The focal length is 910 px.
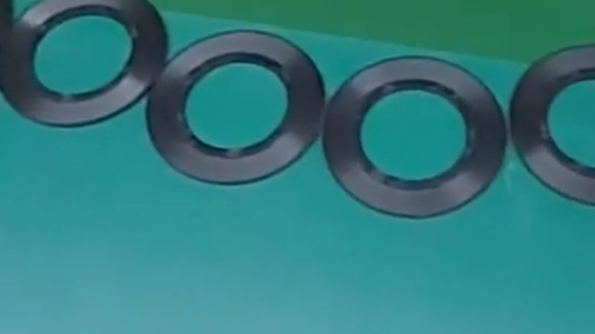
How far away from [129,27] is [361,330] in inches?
9.26

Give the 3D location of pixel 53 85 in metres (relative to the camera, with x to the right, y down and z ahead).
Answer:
(-0.143, -0.048, 0.548)

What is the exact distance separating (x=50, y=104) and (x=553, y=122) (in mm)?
290

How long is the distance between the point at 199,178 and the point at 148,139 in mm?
40

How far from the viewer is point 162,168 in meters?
0.516

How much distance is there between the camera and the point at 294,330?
478mm

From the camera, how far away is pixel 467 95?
1.690ft

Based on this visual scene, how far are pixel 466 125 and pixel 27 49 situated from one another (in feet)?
0.877

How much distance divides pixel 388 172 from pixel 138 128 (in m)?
0.145

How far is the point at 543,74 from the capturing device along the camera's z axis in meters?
0.515

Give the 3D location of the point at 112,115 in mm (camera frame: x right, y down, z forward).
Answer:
(-107, -30, 539)

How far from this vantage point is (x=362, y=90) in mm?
525

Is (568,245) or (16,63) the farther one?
(16,63)

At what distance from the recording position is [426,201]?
1.619ft

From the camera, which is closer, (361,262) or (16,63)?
(361,262)

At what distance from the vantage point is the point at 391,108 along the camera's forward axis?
0.518 m

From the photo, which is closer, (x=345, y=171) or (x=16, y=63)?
(x=345, y=171)

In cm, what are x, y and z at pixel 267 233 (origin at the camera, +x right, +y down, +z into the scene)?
(-1.6, 3.6, 49.8)

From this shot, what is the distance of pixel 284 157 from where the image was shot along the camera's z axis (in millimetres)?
513

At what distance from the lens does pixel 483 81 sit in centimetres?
51.9

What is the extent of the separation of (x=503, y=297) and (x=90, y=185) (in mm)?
232
